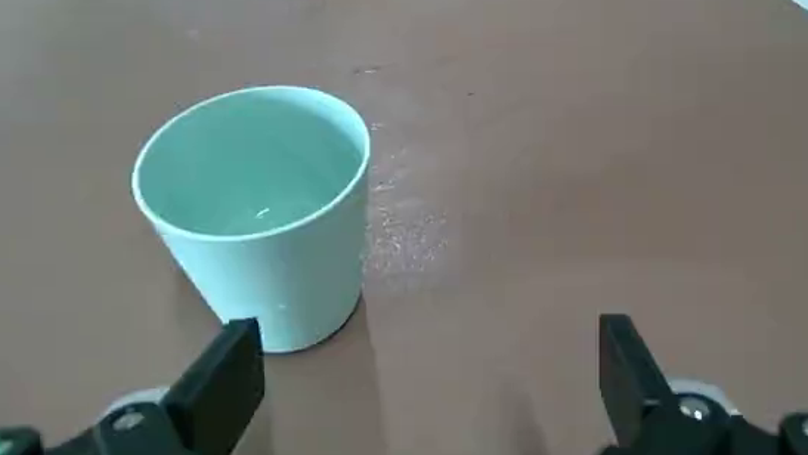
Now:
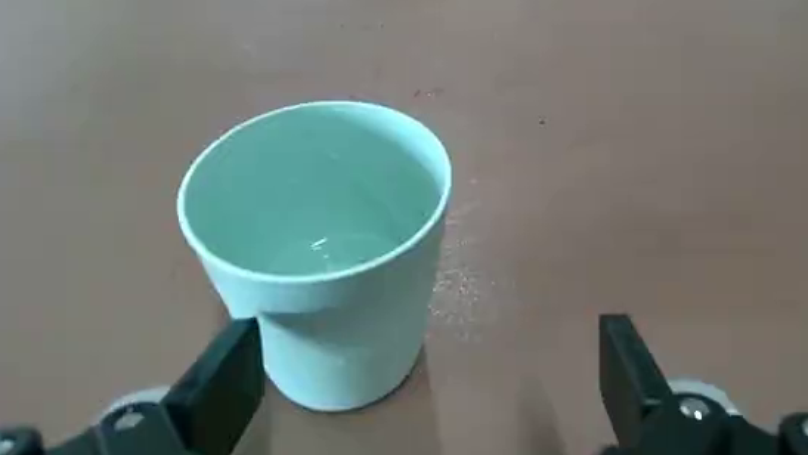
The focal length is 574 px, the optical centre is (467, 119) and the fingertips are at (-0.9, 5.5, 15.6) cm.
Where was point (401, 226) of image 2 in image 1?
[329, 191]
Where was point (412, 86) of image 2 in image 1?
[352, 64]
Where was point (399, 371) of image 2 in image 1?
[337, 317]
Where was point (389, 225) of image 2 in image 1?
[324, 192]
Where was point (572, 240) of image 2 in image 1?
[498, 199]
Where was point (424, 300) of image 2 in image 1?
[355, 254]
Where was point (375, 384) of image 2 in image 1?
[315, 328]
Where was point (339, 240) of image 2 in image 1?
[279, 207]
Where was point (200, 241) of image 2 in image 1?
[152, 210]
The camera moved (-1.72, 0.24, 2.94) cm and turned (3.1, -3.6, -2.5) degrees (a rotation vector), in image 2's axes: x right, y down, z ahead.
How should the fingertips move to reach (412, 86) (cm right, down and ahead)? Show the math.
Match in image 1: (352, 64)
Lens distortion: small
Without the rotation = (352, 64) rotated by (-3.1, 3.6, 2.5) degrees = (391, 92)
Shift in x = 391 - 412 = -21 px
Pixels from centre = 391 - 467 = -76 px
Depth = (focal length * move right - pixels from centre * move ahead) / shift = (574 * (-1.72) - (-76) * 2.94) / (-21) = (-987.28 - (-223.44)) / (-21) = -763.84 / (-21) = 36.4 cm
Right of the camera = (x - centre x) * depth / focal length = (412 - 467) * 36.4 / 574 = -3.5 cm
Down from the camera = (y - centre y) * depth / focal length = (86 - 119) * 36.4 / 574 = -2.1 cm
Offset = (right, down, depth) - fingertips = (-3.5, -2.1, 36.4) - (-0.9, 5.5, 15.6) = (-2.6, -7.6, 20.8) cm
Between the fingers? no
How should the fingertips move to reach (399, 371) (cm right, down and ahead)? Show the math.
Match in image 1: (337, 317)
Lens distortion: small
Without the rotation = (337, 317) rotated by (-3.1, 3.6, 2.5) degrees = (363, 344)
Shift in x = 363 - 399 = -36 px
Pixels from centre = 363 - 467 = -104 px
Depth = (focal length * move right - pixels from centre * move ahead) / shift = (574 * (-1.72) - (-104) * 2.94) / (-36) = (-987.28 - (-305.76)) / (-36) = -681.52 / (-36) = 18.9 cm
Right of the camera = (x - centre x) * depth / focal length = (399 - 467) * 18.9 / 574 = -2.2 cm
Down from the camera = (y - centre y) * depth / focal length = (371 - 119) * 18.9 / 574 = 8.3 cm
Offset = (right, down, depth) - fingertips = (-2.2, 8.3, 18.9) - (-0.9, 5.5, 15.6) = (-1.3, 2.8, 3.3) cm
Between the fingers? no
